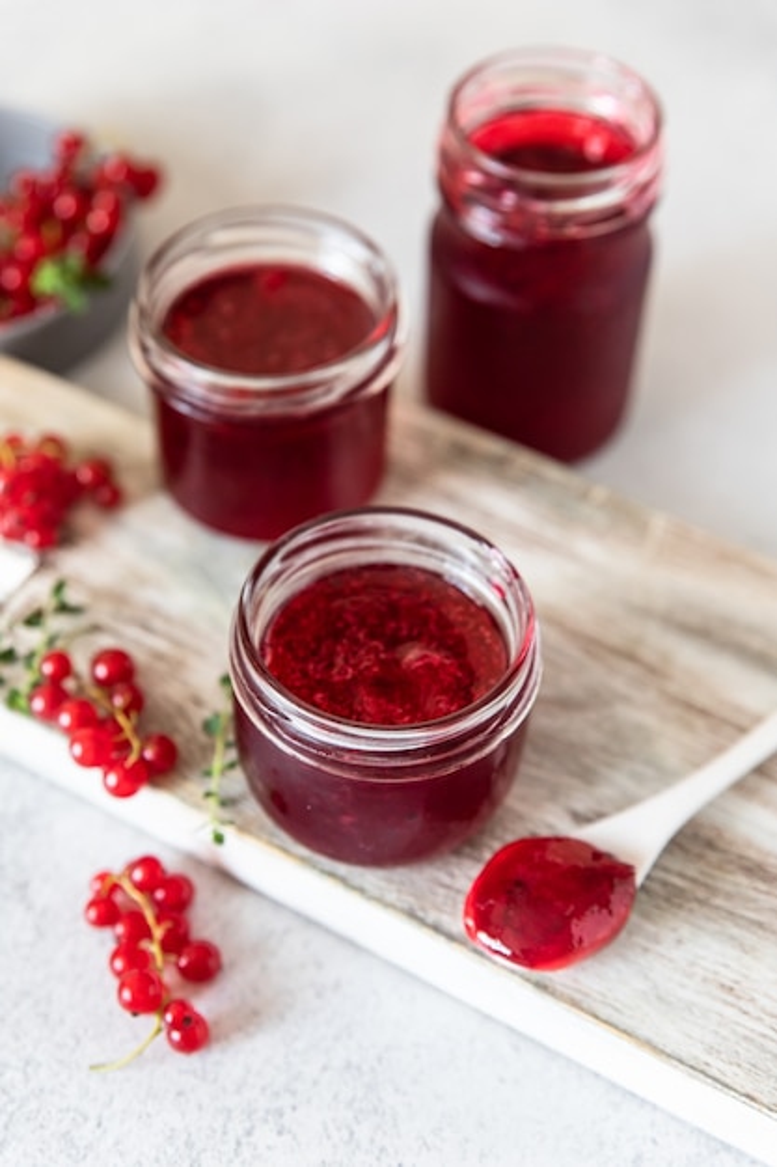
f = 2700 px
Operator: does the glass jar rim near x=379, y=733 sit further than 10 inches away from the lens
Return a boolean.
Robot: True
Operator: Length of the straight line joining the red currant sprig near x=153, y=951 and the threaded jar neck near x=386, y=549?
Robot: Roughly 4 inches.
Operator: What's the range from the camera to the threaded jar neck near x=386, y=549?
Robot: 24 inches, roughly.
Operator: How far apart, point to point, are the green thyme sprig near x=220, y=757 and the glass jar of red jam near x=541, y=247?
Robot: 6 inches or so.
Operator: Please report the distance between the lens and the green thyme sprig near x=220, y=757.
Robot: Its depth is about 24 inches.
